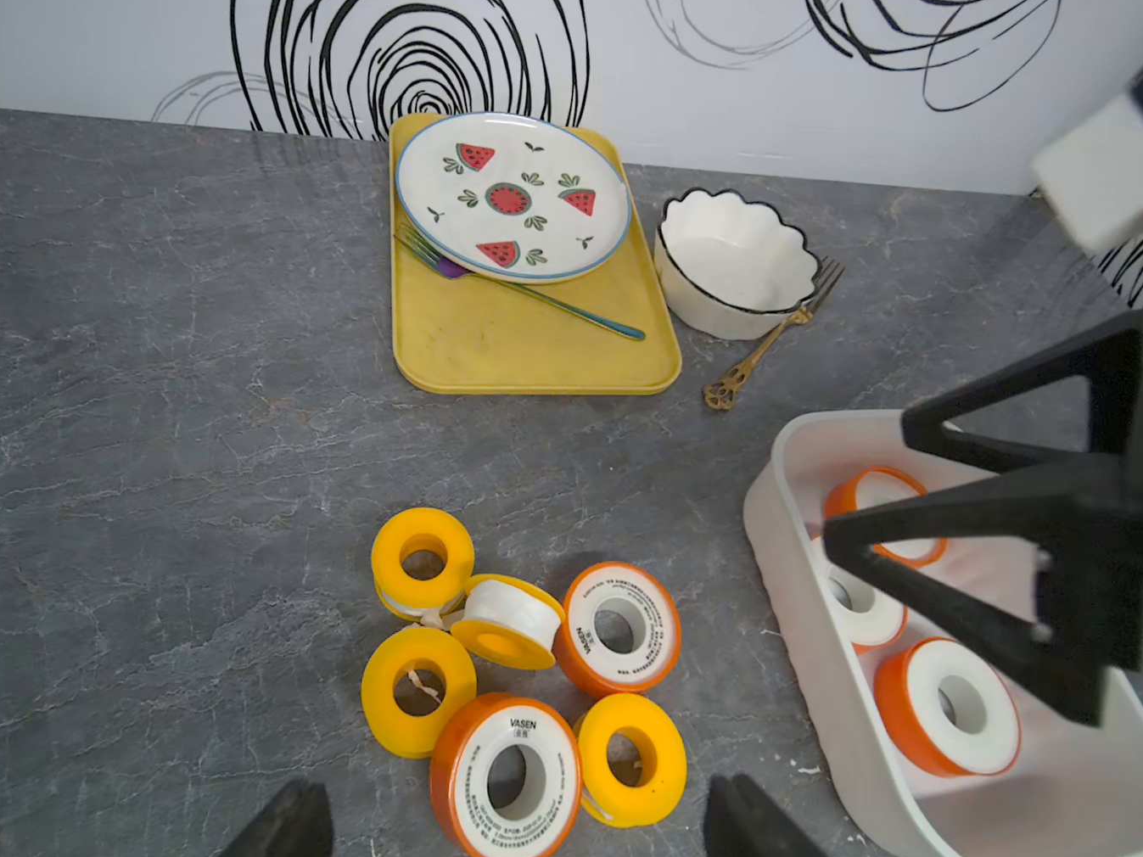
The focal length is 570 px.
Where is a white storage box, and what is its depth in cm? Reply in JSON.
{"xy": [1078, 817], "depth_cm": 30.7}
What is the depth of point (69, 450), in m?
0.346
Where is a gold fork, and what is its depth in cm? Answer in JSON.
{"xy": [721, 393], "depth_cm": 44.8}
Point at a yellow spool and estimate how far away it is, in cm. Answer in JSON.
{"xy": [422, 647], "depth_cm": 30.0}
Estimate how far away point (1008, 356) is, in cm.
53.1
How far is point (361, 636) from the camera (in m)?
0.321
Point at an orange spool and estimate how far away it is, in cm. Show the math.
Location: (512, 838)
Edges: (430, 783), (581, 783)
Size in the image = 581 - 430 = 151 px
Real size ~ 7.4 cm
Depth = focal length * real size / size in the image = 570 * 7.4 / 151 = 27.9 cm
